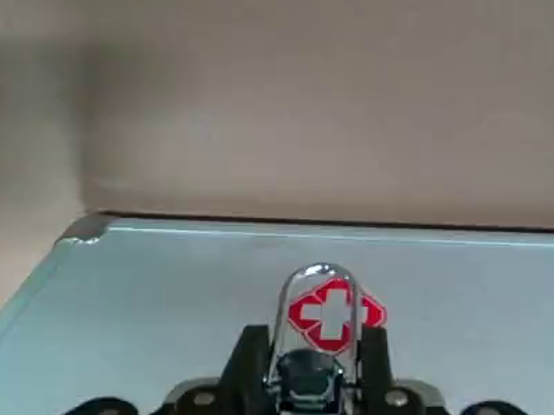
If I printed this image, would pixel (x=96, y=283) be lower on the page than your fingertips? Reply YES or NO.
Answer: NO
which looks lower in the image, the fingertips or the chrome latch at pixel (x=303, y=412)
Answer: the chrome latch at pixel (x=303, y=412)
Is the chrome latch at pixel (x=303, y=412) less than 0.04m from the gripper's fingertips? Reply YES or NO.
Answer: YES
